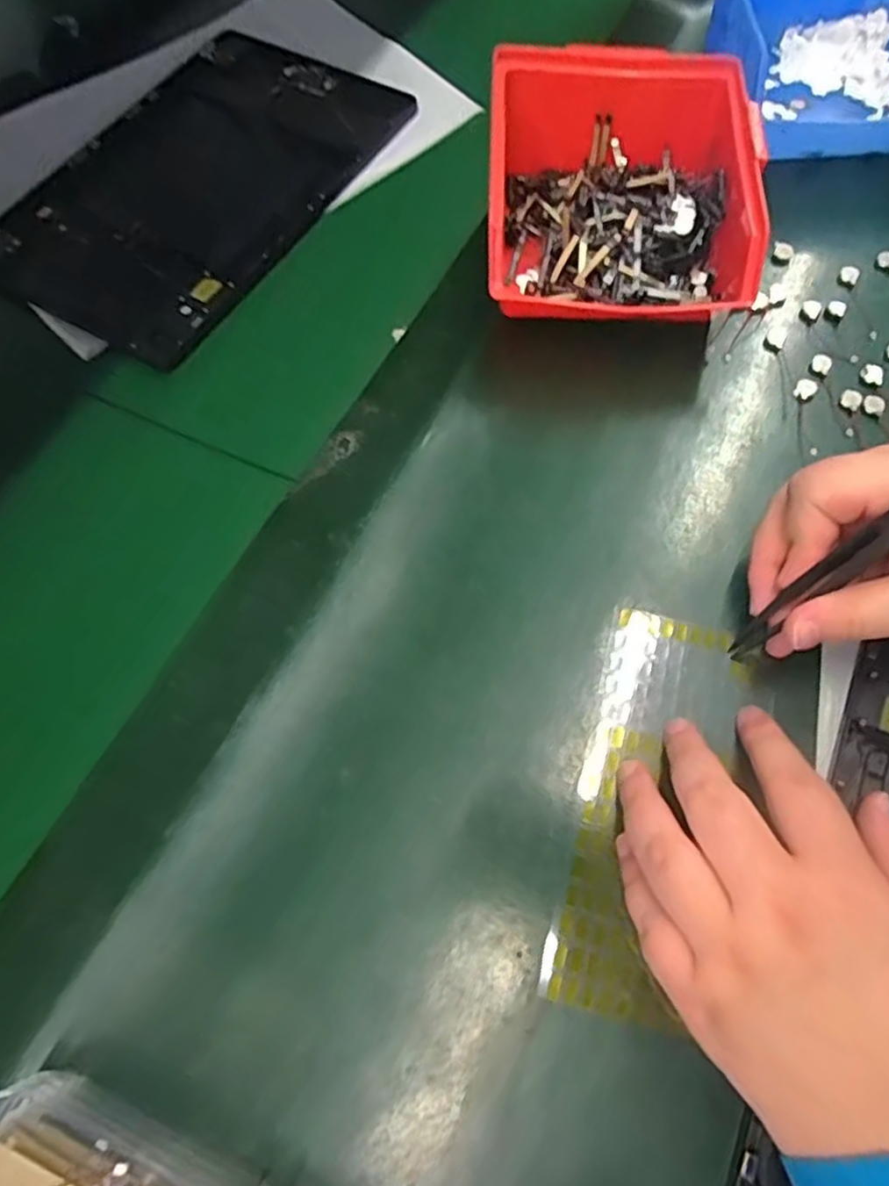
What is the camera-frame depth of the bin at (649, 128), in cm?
33.8
